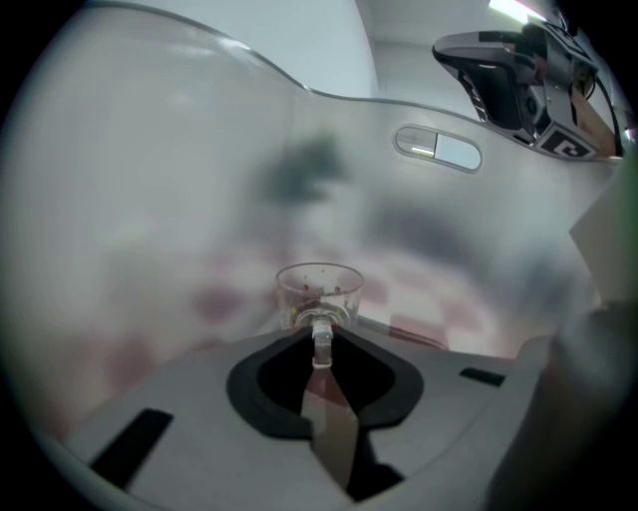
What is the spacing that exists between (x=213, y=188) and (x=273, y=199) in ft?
0.227

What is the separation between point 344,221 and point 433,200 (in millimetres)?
89

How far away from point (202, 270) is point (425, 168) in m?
0.265

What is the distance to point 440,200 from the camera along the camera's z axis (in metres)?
0.112

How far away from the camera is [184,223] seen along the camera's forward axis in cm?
13.9

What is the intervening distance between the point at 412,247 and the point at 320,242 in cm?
9.8

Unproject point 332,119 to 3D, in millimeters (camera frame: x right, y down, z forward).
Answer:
(13, -135, 119)

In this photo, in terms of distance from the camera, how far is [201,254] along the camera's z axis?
0.154m

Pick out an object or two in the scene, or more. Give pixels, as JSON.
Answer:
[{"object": "cup", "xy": [320, 292]}]

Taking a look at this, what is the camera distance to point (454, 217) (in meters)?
0.111

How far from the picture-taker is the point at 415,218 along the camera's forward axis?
126mm

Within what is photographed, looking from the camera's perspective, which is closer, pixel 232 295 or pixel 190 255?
pixel 190 255

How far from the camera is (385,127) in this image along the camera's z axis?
106 millimetres

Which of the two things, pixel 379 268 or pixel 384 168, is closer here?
pixel 384 168

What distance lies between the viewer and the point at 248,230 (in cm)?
16.5

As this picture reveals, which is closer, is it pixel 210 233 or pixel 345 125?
pixel 345 125

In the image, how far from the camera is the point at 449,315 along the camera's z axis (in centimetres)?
13.8

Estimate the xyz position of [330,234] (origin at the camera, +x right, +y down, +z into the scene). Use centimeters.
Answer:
(1.3, -2.3, 16.3)
